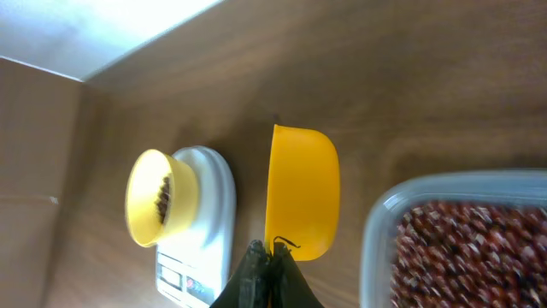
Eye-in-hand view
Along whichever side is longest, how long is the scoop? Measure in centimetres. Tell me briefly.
In the real world, the longest dimension of the scoop is about 5.6 centimetres.
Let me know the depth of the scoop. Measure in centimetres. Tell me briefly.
The distance between the lens and the scoop is 10.8 centimetres.
